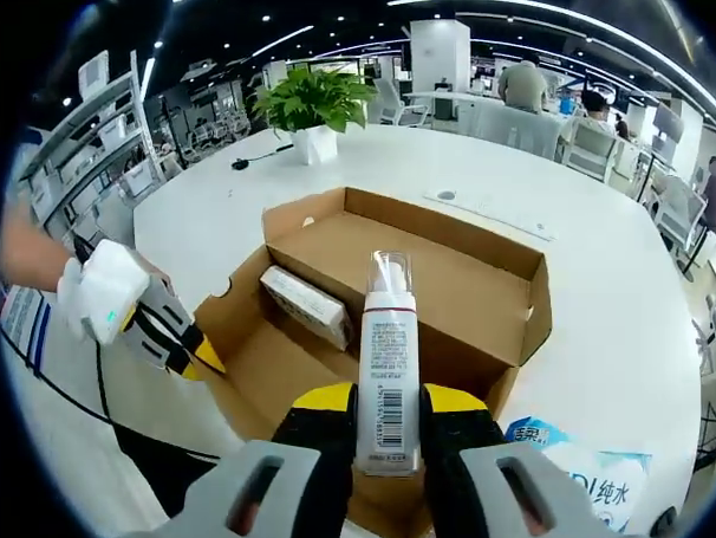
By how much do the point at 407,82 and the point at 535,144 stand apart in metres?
5.131

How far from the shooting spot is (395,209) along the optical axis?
0.343 metres

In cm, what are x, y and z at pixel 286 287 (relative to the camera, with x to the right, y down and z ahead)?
(-8.1, 2.1, 27.3)

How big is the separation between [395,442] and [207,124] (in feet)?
22.163

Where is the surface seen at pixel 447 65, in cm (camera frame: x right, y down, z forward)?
(165.7, -410.9, 352.7)

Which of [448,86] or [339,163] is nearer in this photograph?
[339,163]

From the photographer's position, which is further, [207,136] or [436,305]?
[207,136]

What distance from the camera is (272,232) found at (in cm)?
30.0

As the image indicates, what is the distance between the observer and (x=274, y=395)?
245 millimetres

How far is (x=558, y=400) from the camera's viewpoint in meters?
0.183

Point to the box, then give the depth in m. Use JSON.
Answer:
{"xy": [454, 258], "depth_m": 0.287}

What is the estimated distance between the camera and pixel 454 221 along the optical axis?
0.973ft

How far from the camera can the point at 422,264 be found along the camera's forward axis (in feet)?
0.883

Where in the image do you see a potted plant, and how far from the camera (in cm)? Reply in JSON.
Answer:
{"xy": [313, 98], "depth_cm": 58.2}

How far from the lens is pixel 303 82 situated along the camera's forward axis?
0.556m

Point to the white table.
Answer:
[597, 341]

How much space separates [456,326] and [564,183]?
0.724 meters

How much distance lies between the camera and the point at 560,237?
37.2 cm

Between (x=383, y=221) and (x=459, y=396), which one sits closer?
(x=459, y=396)

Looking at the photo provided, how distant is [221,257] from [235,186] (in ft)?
1.359

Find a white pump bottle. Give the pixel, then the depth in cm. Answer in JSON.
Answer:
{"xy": [385, 352], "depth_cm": 10.3}
